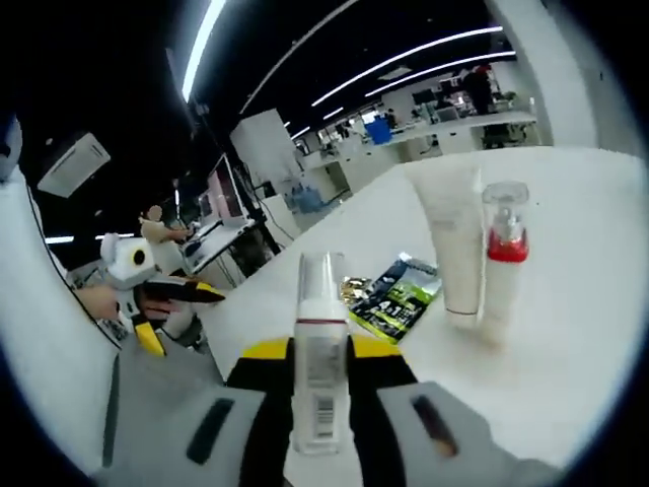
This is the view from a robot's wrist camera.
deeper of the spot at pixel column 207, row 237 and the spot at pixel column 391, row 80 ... the spot at pixel column 391, row 80
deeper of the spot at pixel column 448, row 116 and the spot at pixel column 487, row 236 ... the spot at pixel column 448, row 116
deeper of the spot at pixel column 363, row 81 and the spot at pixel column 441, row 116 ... the spot at pixel column 363, row 81
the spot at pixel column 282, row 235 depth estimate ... 7.4ft
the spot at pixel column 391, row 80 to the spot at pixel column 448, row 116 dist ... 8.8ft
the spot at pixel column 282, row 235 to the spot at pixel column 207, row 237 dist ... 4.5ft
